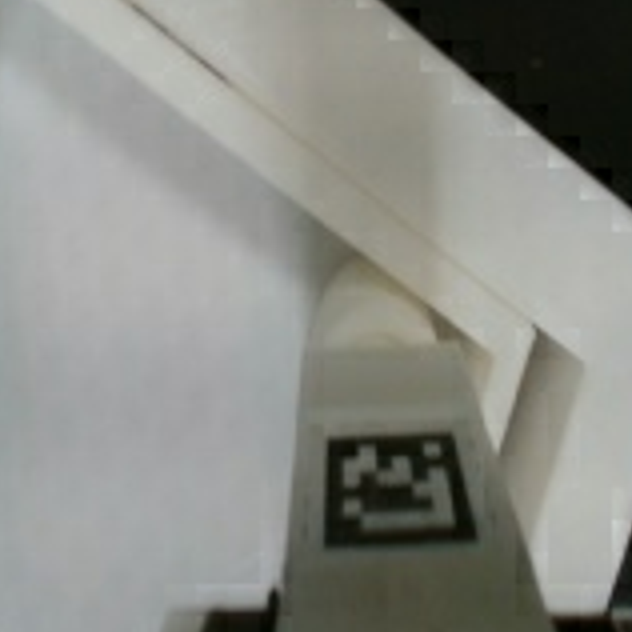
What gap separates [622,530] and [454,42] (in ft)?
0.242

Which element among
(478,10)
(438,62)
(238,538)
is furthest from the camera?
(238,538)

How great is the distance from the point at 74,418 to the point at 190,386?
1.18 inches

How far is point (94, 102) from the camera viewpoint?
155mm

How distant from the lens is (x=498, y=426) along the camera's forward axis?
0.442 ft

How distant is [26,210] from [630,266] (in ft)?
0.457

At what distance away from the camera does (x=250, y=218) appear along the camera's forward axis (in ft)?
0.515

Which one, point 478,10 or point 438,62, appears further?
point 478,10

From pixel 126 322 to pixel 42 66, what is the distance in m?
0.039

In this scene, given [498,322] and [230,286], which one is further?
[230,286]

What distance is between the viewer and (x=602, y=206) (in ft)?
0.412

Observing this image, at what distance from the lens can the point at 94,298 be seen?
162mm

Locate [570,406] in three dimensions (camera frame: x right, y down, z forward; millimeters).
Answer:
(55, 11, 133)

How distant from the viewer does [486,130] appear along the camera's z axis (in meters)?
0.124

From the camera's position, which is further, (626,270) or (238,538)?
(238,538)

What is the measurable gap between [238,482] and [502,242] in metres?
0.078

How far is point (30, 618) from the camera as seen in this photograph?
0.577ft

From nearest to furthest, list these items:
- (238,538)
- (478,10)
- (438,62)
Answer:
(438,62) < (478,10) < (238,538)

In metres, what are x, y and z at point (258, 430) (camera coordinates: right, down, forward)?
(-0.015, 0.017, 0.165)

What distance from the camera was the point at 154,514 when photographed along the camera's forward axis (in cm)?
17.0

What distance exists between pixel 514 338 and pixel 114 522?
0.349ft

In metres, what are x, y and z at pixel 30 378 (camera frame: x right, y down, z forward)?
(-0.072, 0.009, 0.166)

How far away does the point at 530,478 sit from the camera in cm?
14.2
